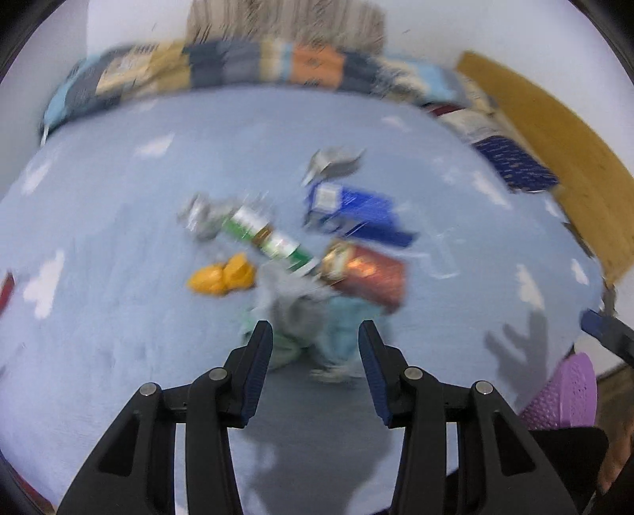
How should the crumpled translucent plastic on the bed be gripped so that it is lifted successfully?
Pinch a raised fold gently
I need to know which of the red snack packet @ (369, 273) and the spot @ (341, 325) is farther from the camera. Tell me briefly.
The red snack packet is farther.
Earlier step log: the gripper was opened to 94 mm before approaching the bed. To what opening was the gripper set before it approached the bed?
94 mm
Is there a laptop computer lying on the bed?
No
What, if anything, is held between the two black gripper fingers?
Nothing; the gripper is empty
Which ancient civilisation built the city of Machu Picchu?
Machu Picchu was built by the Inca civilisation in the fifteenth century.
